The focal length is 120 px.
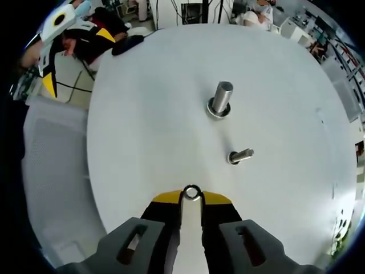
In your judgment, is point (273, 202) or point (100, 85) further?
point (100, 85)

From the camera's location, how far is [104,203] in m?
0.15

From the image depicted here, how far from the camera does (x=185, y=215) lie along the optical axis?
14.5 cm

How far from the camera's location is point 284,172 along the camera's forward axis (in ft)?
0.49

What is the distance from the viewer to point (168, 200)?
0.08 metres

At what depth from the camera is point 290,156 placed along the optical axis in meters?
0.16

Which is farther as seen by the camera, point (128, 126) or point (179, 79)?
point (179, 79)

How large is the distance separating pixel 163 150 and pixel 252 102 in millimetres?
174

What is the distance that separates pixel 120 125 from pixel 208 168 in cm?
16.1

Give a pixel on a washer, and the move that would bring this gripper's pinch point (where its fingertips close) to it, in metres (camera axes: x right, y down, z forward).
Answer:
(192,192), offset (0.002, -0.005, -0.005)

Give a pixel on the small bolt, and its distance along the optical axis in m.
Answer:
(241, 156), 0.125 m

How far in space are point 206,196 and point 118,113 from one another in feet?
0.65

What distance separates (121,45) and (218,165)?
1.296ft

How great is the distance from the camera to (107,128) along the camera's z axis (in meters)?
0.19

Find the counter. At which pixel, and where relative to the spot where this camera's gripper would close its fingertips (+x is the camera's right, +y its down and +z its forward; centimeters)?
[143, 114], offset (-7.6, -10.4, 6.5)

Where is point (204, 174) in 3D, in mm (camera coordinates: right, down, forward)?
(25, 48, 161)

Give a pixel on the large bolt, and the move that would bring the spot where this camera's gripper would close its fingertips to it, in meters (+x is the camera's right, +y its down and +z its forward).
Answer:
(220,98), offset (0.037, -0.110, 0.010)

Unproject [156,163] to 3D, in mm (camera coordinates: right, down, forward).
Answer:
(-43, 35, 167)

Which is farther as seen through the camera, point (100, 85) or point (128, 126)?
point (100, 85)

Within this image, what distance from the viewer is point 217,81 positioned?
20.3 centimetres

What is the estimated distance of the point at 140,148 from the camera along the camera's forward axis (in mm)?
175
